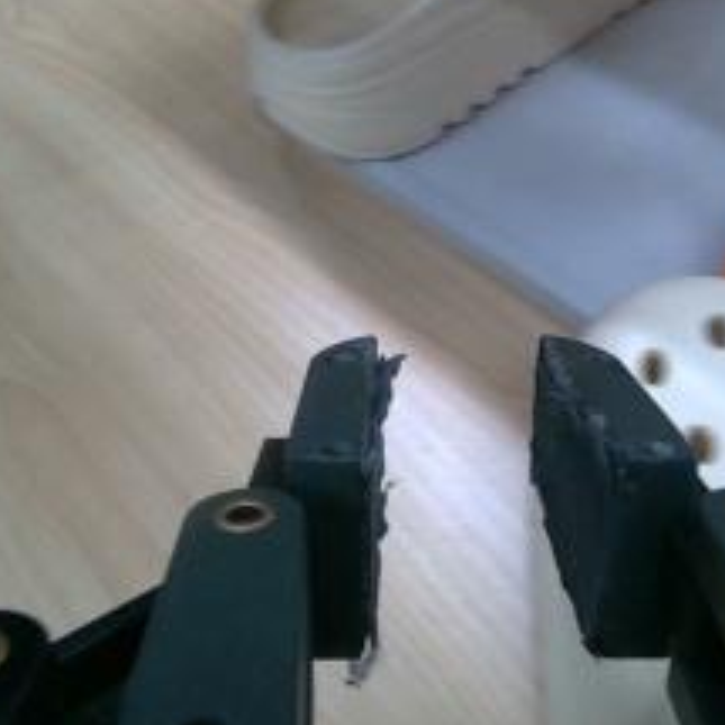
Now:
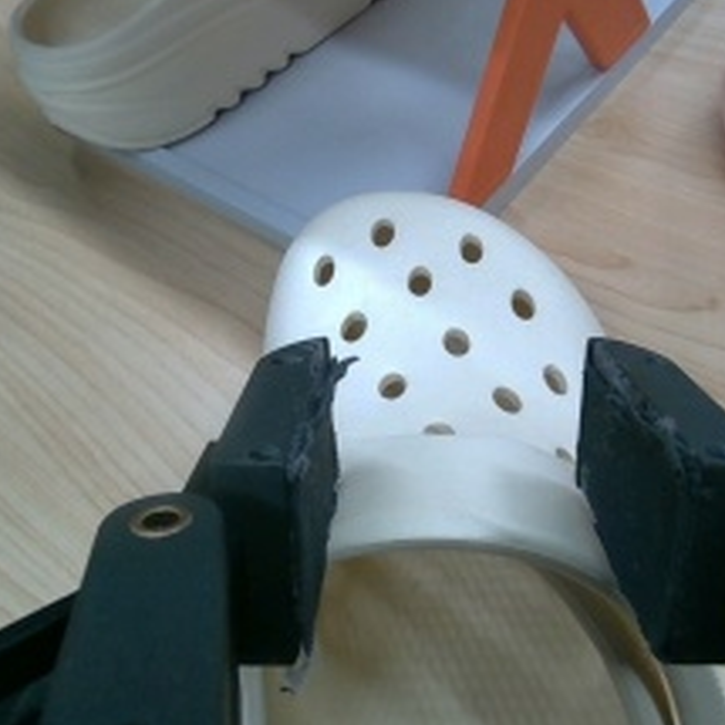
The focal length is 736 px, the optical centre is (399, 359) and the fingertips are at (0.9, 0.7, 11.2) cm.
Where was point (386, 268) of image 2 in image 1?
out of view
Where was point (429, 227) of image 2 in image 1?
out of view
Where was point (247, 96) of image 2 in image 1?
[477, 111]
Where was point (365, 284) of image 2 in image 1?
[708, 393]
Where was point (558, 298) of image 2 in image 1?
out of view
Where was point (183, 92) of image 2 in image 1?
[421, 105]
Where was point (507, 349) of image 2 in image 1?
out of view
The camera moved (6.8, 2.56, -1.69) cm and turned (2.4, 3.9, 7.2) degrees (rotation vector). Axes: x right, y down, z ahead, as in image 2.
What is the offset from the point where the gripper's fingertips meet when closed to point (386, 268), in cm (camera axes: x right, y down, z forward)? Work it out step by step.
Match in image 1: out of view, so can't triangulate
Depth ≈ 18.9 cm
Right of the camera = (x − centre x) × depth ÷ focal length = (386 − 399) × 18.9 ÷ 736 = -0.3 cm
Down from the camera = (y − centre y) × depth ÷ focal length = (268 − 359) × 18.9 ÷ 736 = -2.3 cm
Offset = (right, down, depth) − fingertips = (-0.3, -2.3, 18.9) − (0.9, 0.7, 11.2) = (-1.2, -3.0, 7.7) cm
Between the fingers? no
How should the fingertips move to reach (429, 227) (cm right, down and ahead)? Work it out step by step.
Match in image 1: out of view, so can't triangulate
Depth ≈ 19.6 cm
Right of the camera = (x − centre x) × depth ÷ focal length = (429 − 399) × 19.6 ÷ 736 = 0.8 cm
Down from the camera = (y − centre y) × depth ÷ focal length = (227 − 359) × 19.6 ÷ 736 = -3.5 cm
Offset = (right, down, depth) − fingertips = (0.8, -3.5, 19.6) − (0.9, 0.7, 11.2) = (-0.1, -4.2, 8.4) cm
Between the fingers? no
